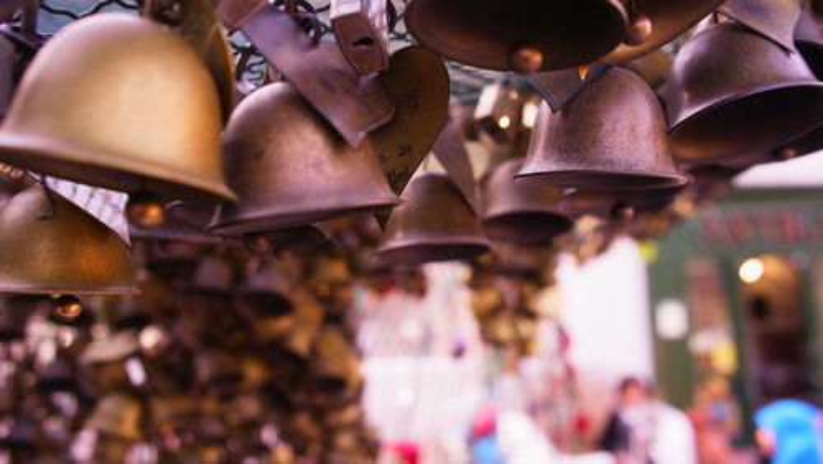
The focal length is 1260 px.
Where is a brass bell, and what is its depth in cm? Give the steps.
Position in the image: (287, 165)
Endpoints: (224, 147), (395, 196)
Span in the image = √((395 − 224)² + (196 − 147)²) = 178 px
Actual span ≈ 5.5 cm
Depth = focal length × actual span ÷ span in the image = 1260 × 5.5 ÷ 178 = 38.9 cm
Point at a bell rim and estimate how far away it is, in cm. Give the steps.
Position in the image: (290, 218)
Endpoints: (206, 229), (402, 201)
Span in the image = √((402 − 206)² + (229 − 201)²) = 198 px
Actual span ≈ 6.1 cm
Depth = focal length × actual span ÷ span in the image = 1260 × 6.1 ÷ 198 = 38.8 cm
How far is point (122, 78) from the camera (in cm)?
34.5
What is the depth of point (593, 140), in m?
0.43
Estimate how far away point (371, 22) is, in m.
0.39
